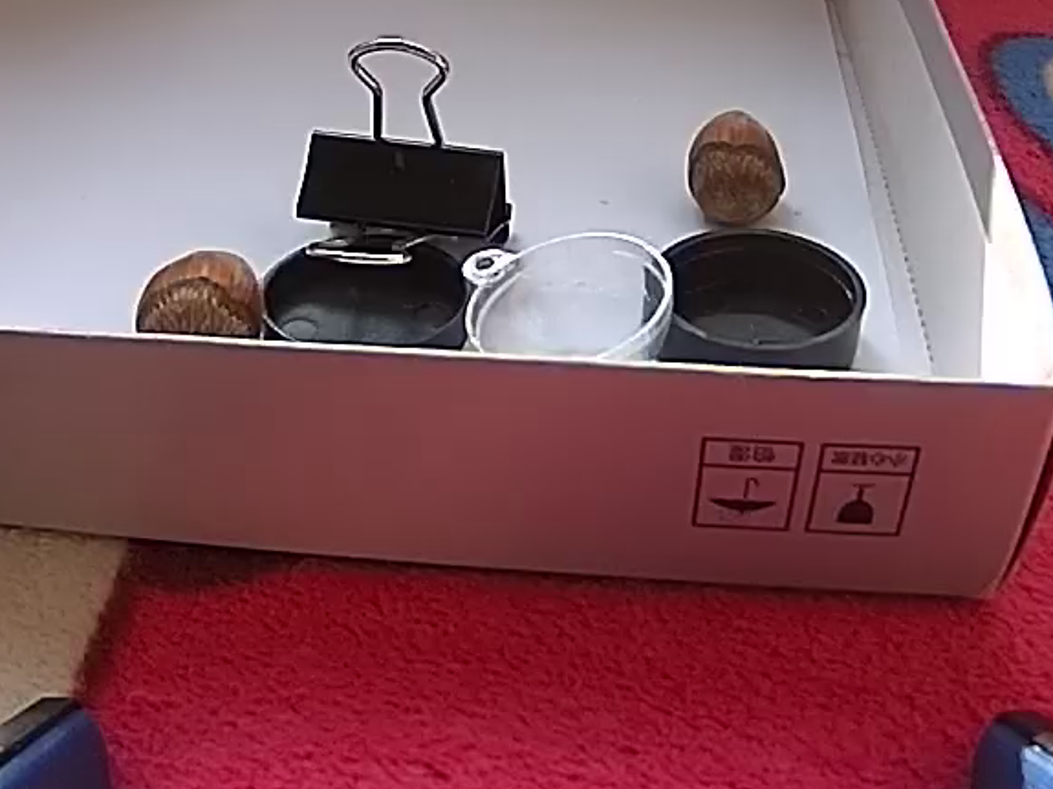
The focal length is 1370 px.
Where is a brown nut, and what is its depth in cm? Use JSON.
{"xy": [206, 295], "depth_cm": 19.4}
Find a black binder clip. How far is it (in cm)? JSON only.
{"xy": [409, 211], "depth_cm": 22.1}
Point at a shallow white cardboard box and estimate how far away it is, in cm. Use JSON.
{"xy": [85, 63], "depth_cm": 29.8}
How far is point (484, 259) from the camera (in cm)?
21.2
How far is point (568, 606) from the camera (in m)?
0.171
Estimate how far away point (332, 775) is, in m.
0.150
